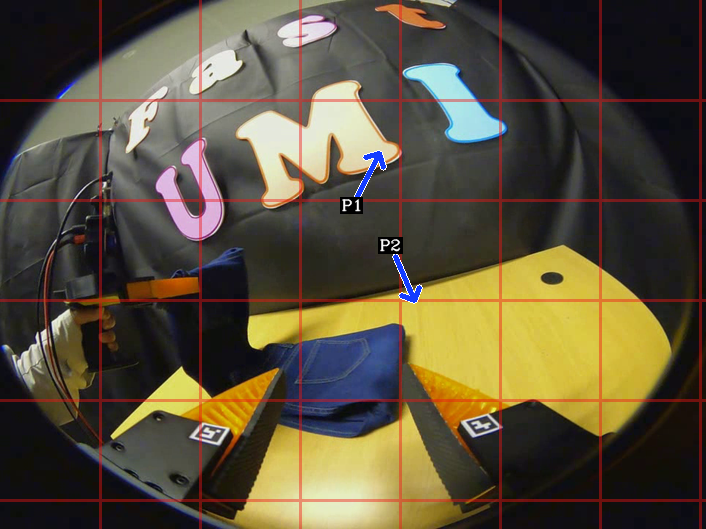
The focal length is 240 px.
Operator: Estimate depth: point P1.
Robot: About 46.8 cm.
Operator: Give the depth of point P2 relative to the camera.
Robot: Somewhere near 51.8 cm.
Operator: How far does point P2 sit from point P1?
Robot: Looks like 38.2 cm.
